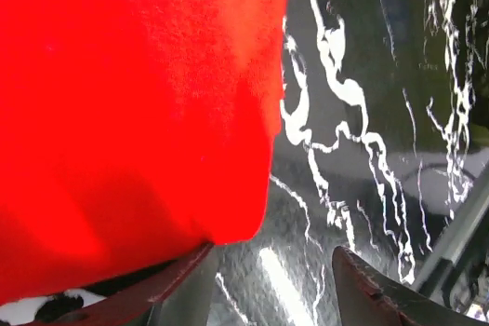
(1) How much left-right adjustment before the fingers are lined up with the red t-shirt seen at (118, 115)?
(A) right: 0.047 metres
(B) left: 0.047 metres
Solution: (B)
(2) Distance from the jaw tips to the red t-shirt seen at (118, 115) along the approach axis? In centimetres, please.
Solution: 1.2 centimetres.
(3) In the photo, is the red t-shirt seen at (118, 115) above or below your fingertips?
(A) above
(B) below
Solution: (A)
